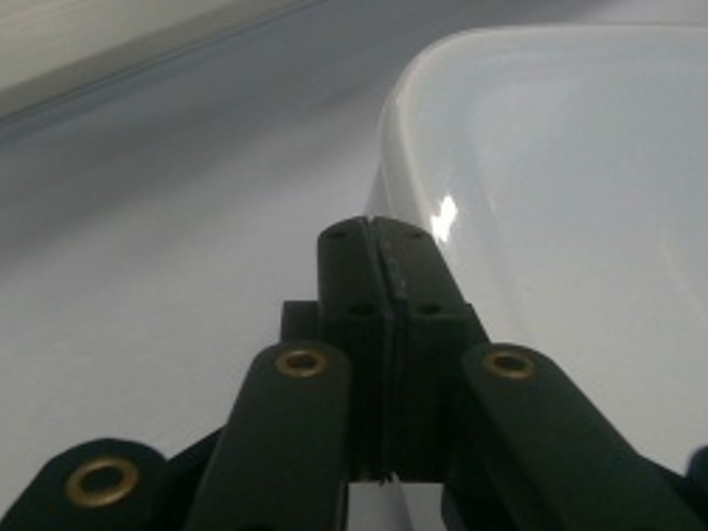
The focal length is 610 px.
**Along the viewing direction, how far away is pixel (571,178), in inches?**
About 7.1 inches from the camera.

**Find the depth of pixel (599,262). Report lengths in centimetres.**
17.8 centimetres.

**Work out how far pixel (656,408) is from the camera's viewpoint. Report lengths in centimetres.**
Roughly 16.5 centimetres from the viewpoint.

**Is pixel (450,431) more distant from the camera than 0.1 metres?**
Nope

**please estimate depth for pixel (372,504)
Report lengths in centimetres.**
About 14.1 centimetres.

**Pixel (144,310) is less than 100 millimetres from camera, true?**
Nope

